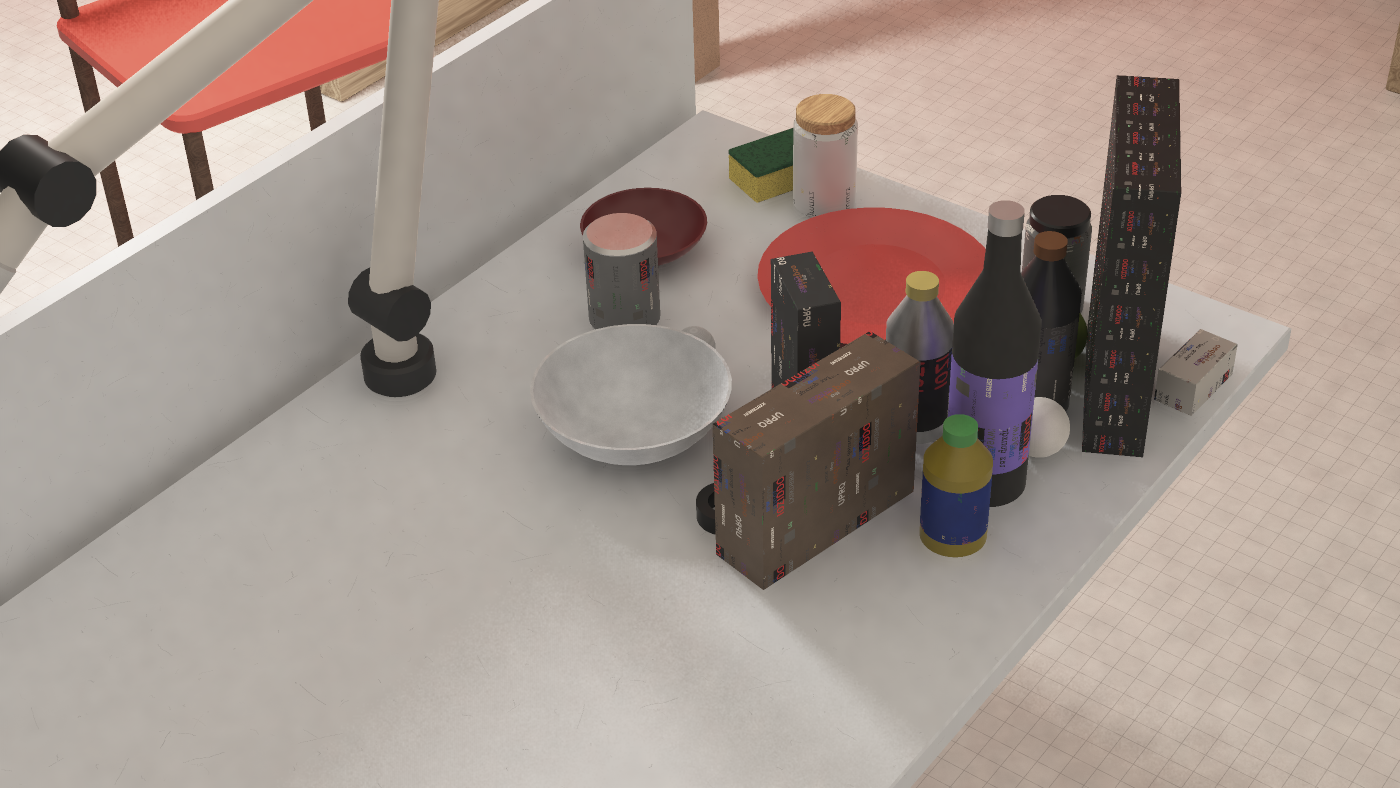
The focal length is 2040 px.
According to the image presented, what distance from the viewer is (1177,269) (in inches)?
130.42

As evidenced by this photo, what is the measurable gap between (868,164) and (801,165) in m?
1.40

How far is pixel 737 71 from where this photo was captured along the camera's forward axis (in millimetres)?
3847

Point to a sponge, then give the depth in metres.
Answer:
(763, 166), 2.257 metres

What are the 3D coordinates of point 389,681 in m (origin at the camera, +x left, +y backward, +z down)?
(0.262, -1.720, 0.243)

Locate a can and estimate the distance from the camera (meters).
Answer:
[621,271], 2.026 meters

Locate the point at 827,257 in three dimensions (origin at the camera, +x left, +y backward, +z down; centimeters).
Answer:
(-13.6, -217.9, -14.6)

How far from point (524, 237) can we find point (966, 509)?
67.4 centimetres

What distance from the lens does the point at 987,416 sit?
71.00 inches

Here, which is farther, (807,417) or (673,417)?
(673,417)

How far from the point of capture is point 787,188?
2.28 metres

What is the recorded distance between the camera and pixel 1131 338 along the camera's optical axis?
6.020 ft

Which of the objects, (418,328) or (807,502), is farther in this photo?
(418,328)

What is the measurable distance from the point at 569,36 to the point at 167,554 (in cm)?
72.2

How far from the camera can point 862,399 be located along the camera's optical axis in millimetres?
1758

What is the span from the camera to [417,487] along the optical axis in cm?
191.3

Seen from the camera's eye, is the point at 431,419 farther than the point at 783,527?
Yes

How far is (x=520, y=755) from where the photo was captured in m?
1.65

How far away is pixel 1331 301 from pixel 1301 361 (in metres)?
0.17
